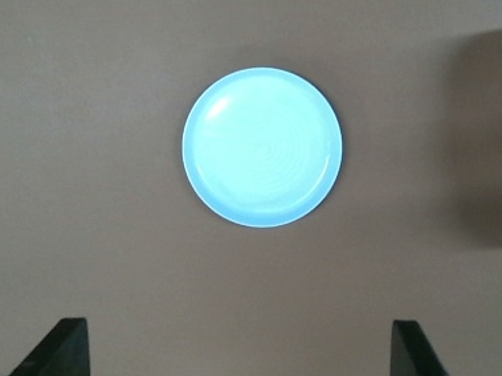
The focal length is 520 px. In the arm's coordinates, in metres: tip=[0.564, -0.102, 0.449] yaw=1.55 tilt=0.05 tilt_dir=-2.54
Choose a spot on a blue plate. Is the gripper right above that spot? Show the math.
Blue plate: at (262, 133)
Where the gripper would land: (274, 189)
Error right in the image ≈ -0.012 m
Error up in the image ≈ 0.067 m
Image right, in the arm's axes = (cos(yaw), sin(yaw)) = (cos(1.55), sin(1.55)) = (0.021, 1.000)
Image up, in the arm's axes = (-sin(yaw), cos(yaw)) = (-1.000, 0.021)
Move = error right * image right + error up * image up = -0.012 * (0.021, 1.000) + 0.067 * (-1.000, 0.021) = (-0.067, -0.011) m
Goal = tip + move = (0.564, -0.102) + (-0.067, -0.011) = (0.497, -0.113) m
Length of the move = sqrt((-0.067)^2 + (-0.011)^2) = 0.068 m
Lined up (within 0.02 m)? 0.068 >= 0.02, so no
